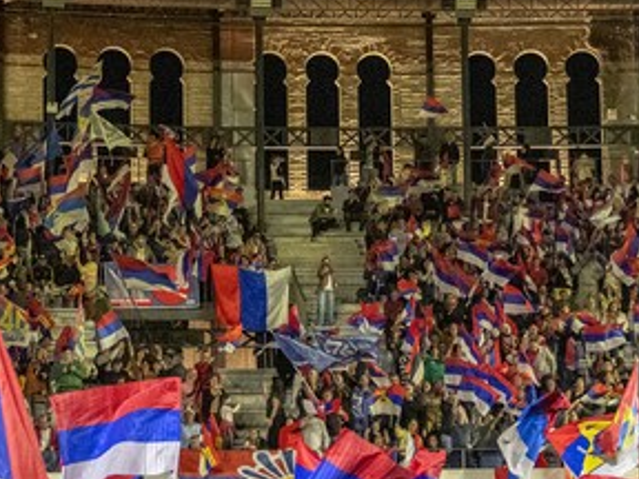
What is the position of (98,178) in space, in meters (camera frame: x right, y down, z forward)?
(-4.22, -1.17, 38.74)

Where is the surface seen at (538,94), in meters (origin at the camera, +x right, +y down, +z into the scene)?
(6.05, -4.02, 56.10)

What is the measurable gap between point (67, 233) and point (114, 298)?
2.02 m

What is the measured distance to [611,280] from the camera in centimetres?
3651

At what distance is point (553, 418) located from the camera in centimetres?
2941

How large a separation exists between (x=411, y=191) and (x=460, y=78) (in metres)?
7.86

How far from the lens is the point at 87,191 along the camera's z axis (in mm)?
37932

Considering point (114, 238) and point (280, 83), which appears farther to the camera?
point (280, 83)

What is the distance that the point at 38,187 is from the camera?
37.4m

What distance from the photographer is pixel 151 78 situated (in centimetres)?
4749

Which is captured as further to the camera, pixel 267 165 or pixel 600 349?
pixel 267 165

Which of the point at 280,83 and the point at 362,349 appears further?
the point at 280,83

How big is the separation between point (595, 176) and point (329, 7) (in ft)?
23.7

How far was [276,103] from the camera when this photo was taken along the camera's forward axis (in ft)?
159

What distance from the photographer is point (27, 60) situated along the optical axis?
45897mm

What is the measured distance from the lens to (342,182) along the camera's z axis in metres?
43.6

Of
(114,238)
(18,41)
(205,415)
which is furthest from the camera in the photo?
(18,41)

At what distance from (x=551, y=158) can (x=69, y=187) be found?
15.6m

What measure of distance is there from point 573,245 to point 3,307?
1145 centimetres

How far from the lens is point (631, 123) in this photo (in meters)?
46.7

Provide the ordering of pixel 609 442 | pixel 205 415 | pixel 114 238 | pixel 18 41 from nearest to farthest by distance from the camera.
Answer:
pixel 609 442, pixel 205 415, pixel 114 238, pixel 18 41

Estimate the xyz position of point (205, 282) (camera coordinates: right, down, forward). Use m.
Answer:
(-2.06, 0.78, 36.47)

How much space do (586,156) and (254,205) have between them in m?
8.47
